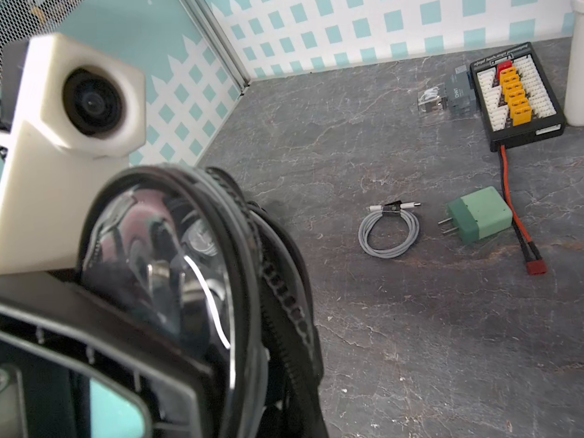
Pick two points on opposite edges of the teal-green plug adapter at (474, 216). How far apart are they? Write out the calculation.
Physical span ≈ 4.6 cm
Edges: (466, 195), (483, 239)
Span in pixels = √((483 − 466)² + (239 − 195)²) = 47 px
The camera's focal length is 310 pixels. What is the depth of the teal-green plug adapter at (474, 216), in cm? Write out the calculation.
Depth = focal length × physical span / span in pixels = 310 × 4.6 / 47 = 30.3 cm
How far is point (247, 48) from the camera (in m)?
0.755
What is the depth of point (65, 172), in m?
0.107
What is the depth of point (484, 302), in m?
0.301
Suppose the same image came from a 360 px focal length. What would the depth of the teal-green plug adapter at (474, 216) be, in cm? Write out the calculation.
Depth = focal length × physical span / span in pixels = 360 × 4.6 / 47 = 35.2 cm
